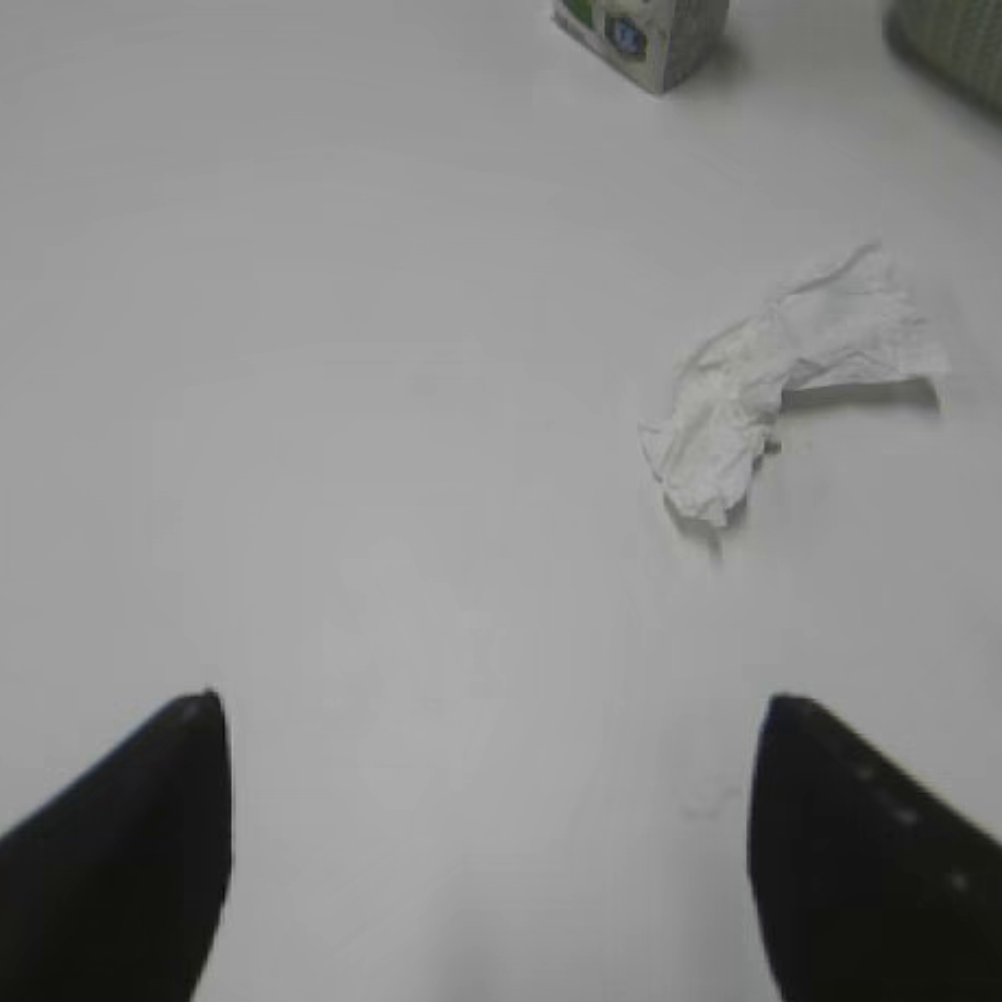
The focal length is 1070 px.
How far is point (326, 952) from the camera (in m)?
0.32
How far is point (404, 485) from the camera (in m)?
0.37
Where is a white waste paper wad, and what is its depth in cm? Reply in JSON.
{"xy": [843, 326], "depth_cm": 36.7}
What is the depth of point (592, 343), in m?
0.39
